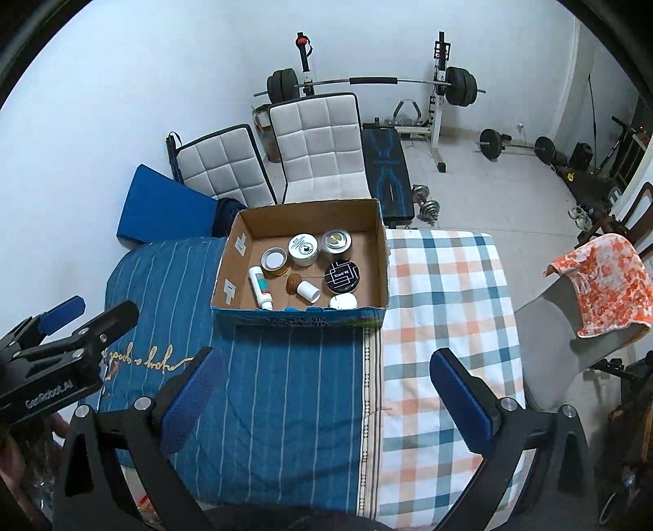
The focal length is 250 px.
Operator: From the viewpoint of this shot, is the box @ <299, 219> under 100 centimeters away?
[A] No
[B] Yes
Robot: [B]
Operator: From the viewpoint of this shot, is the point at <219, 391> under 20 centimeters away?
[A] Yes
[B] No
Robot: [B]
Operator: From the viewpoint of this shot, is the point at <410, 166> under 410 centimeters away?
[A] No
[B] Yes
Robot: [B]
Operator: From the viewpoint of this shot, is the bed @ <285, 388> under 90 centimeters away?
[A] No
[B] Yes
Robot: [B]
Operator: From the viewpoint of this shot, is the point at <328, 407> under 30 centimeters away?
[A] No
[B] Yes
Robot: [A]
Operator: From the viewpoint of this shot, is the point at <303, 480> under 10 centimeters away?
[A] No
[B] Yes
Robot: [A]
